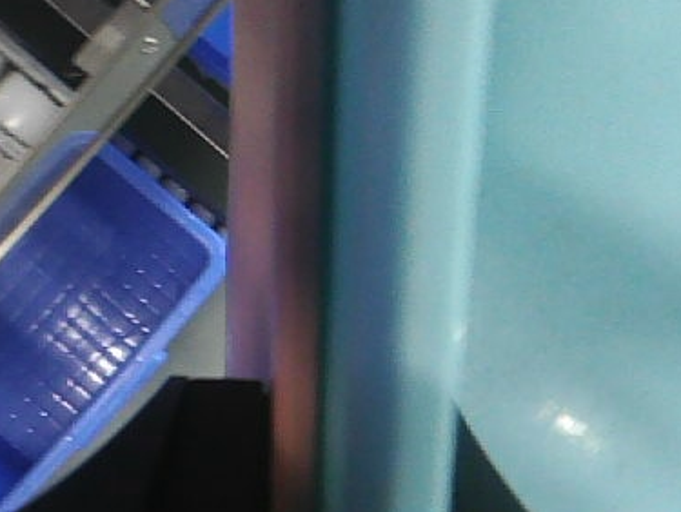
**At what distance from the camera does the blue box near 641,204 appear? Answer in m. No need to be exact. Use a full sentence.**
The blue box near 641,204 has a depth from the camera of 0.20 m.

**Now find how far the blue box near 641,204 is from the pink wall near 275,204. Answer in m. No need to be exact. Use a full sentence.**
distance from the pink wall near 275,204 to the blue box near 641,204 is roughly 0.12 m

**Tell me the distance from the viewpoint to pixel 289,39. Answer in m. No need to be exact. Use a full sentence.**
The distance from the camera to pixel 289,39 comes out to 0.09 m.

**What's the depth of the pink wall near 275,204 in this frame? Answer in m. No need to be exact. Use a full sentence.**
The distance between the lens and the pink wall near 275,204 is 0.09 m.

**quick check: pixel 572,137 or pixel 158,425 closer to cam? Use a full sentence.**
From the camera's viewpoint, the closer of pixel 572,137 and pixel 158,425 is pixel 158,425.

**pixel 609,242 vs pixel 273,467, which is further away
Use a full sentence.**
Comparing how far pixel 609,242 and pixel 273,467 are from the camera, the farther is pixel 609,242.

**Judging from the image, how far is pixel 158,425 from pixel 572,137? Answer in m. No need to be exact. Use a full sentence.**
The vector from pixel 158,425 to pixel 572,137 has a length of 0.12 m.

**Is pixel 296,158 nearer the camera than pixel 602,382, or is it the reverse? Use a full sentence.**
Measured from the camera, the closer of pixel 296,158 and pixel 602,382 is pixel 296,158.

